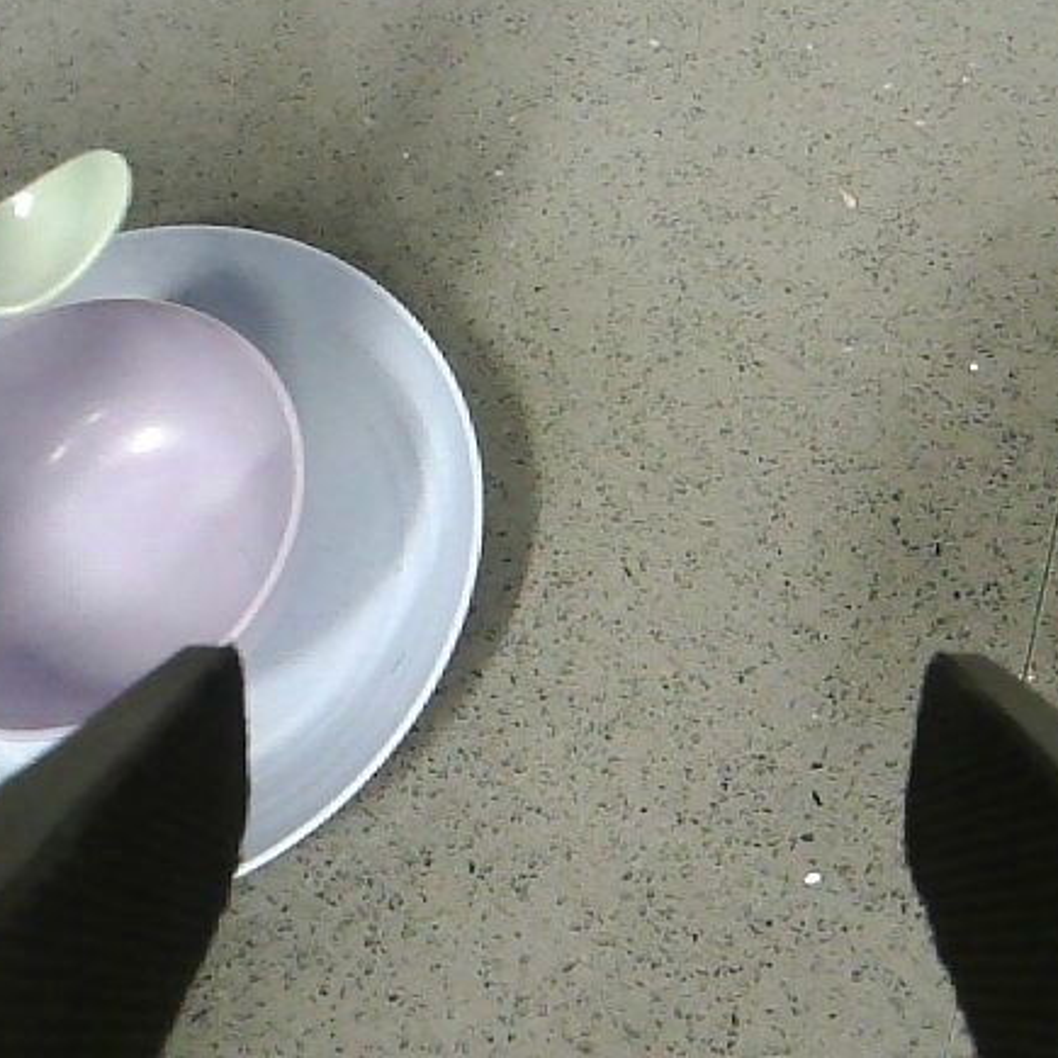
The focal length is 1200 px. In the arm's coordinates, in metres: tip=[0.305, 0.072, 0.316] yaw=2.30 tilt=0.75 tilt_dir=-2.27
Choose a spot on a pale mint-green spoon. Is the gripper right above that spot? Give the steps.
Pale mint-green spoon: at (30, 244)
Where the gripper would land: (681, 851)
Gap right in the image: about -0.153 m
Gap up in the image: about 0.135 m
Image right, in the arm's axes = (cos(yaw), sin(yaw)) = (cos(2.30), sin(2.30)) = (-0.666, 0.746)
Image up, in the arm's axes = (-sin(yaw), cos(yaw)) = (-0.746, -0.666)
Move = gap right * image right + gap up * image up = -0.153 * (-0.666, 0.746) + 0.135 * (-0.746, -0.666) = (0.001, -0.204) m
Target = tip + move = (0.305, 0.072) + (0.001, -0.204) = (0.306, -0.132) m
Distance to move = sqrt(0.001^2 + (-0.204)^2) = 0.204 m
Lined up (within 0.02 m)? 0.204 >= 0.02, so no
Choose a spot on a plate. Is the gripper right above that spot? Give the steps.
Plate: at (349, 645)
Where the gripper would land: (681, 851)
Gap right in the image: about -0.101 m
Gap up in the image: about 0.059 m
Image right, in the arm's axes = (cos(yaw), sin(yaw)) = (cos(2.30), sin(2.30)) = (-0.666, 0.746)
Image up, in the arm's axes = (-sin(yaw), cos(yaw)) = (-0.746, -0.666)
Move = gap right * image right + gap up * image up = -0.101 * (-0.666, 0.746) + 0.059 * (-0.746, -0.666) = (0.023, -0.115) m
Target = tip + move = (0.305, 0.072) + (0.023, -0.115) = (0.328, -0.043) m
Distance to move = sqrt(0.023^2 + (-0.115)^2) = 0.117 m
Lined up (within 0.02 m)? 0.117 >= 0.02, so no
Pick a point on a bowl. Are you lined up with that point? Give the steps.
Bowl: at (83, 499)
Where the gripper would land: (681, 851)
Gap right in the image: about -0.194 m
Gap up in the image: about 0.109 m
Image right, in the arm's axes = (cos(yaw), sin(yaw)) = (cos(2.30), sin(2.30)) = (-0.666, 0.746)
Image up, in the arm's axes = (-sin(yaw), cos(yaw)) = (-0.746, -0.666)
Move = gap right * image right + gap up * image up = -0.194 * (-0.666, 0.746) + 0.109 * (-0.746, -0.666) = (0.048, -0.217) m
Target = tip + move = (0.305, 0.072) + (0.048, -0.217) = (0.353, -0.145) m
Distance to move = sqrt(0.048^2 + (-0.217)^2) = 0.222 m
Lined up (within 0.02 m)? 0.222 >= 0.02, so no
